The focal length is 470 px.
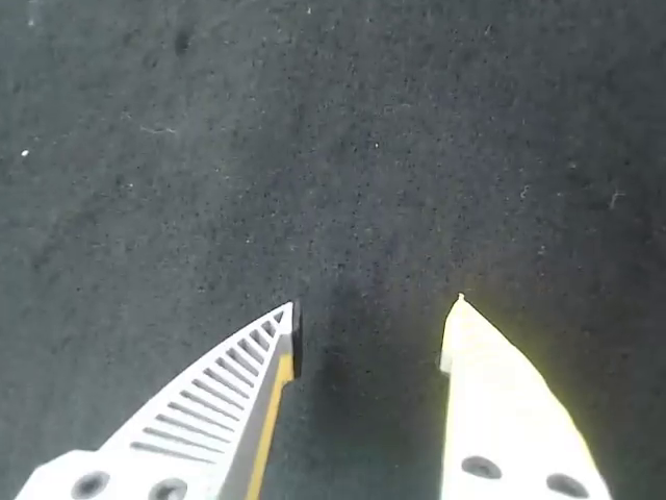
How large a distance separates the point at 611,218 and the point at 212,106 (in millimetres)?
123

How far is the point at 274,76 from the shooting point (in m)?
0.149

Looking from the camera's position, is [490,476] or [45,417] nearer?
[490,476]

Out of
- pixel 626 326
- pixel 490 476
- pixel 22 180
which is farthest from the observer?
pixel 22 180

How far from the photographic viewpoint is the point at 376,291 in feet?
0.453

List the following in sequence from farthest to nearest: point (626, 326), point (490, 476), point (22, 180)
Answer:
point (22, 180)
point (626, 326)
point (490, 476)

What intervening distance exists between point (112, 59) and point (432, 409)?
5.77 inches

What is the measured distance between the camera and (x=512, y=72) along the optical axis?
0.143 meters

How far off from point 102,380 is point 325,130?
101 mm

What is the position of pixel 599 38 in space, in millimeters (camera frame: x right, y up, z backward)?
(83, 62, -142)

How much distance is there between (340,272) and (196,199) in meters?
0.050

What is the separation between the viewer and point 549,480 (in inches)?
2.84

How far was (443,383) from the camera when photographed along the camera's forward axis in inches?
5.24

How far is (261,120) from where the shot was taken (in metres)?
0.148

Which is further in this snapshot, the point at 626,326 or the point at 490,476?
the point at 626,326

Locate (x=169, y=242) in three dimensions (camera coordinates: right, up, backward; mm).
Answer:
(-47, 1, -145)

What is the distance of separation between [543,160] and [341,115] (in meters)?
0.061

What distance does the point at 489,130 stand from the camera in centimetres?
14.1

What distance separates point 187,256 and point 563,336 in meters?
0.111

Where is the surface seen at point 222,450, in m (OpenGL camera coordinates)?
(-0.017, -0.035, -0.080)

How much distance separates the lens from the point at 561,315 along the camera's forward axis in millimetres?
133

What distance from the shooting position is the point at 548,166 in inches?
5.46

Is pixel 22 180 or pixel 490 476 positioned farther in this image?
pixel 22 180
